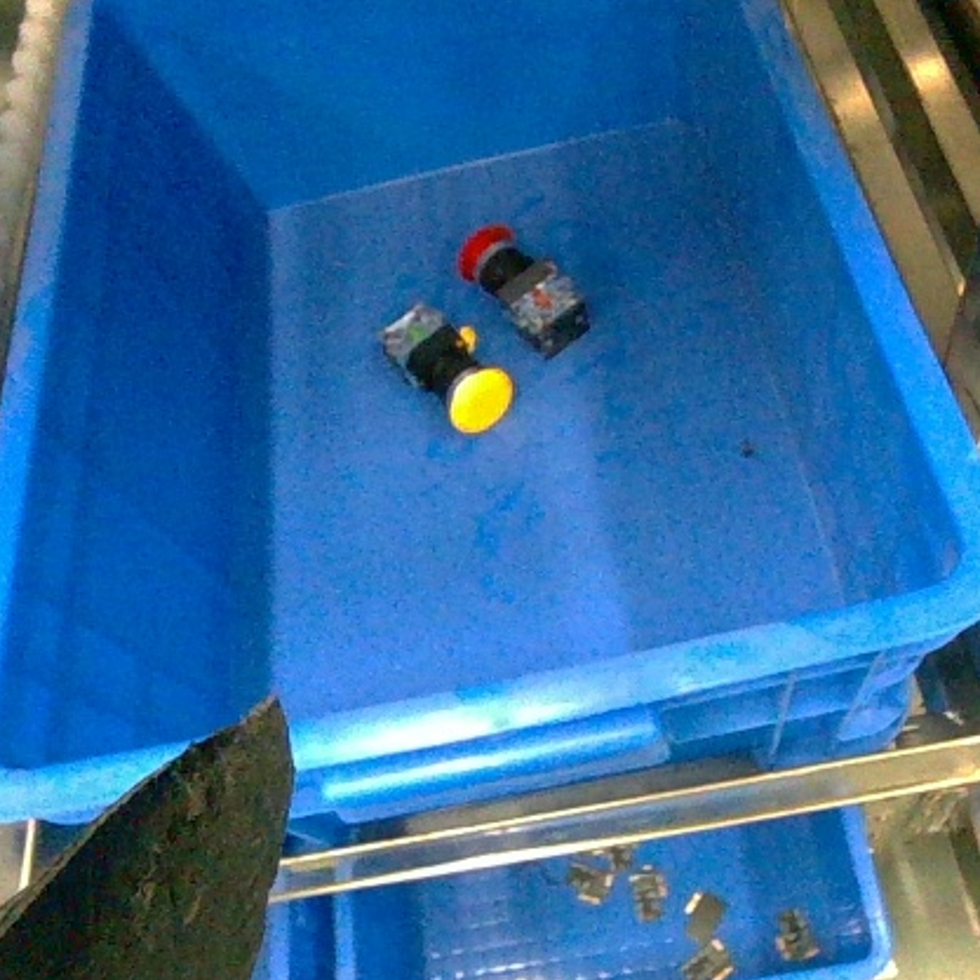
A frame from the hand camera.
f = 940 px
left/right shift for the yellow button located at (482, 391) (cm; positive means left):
+6.8
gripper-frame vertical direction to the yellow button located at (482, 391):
down
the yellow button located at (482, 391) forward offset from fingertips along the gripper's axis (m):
0.403
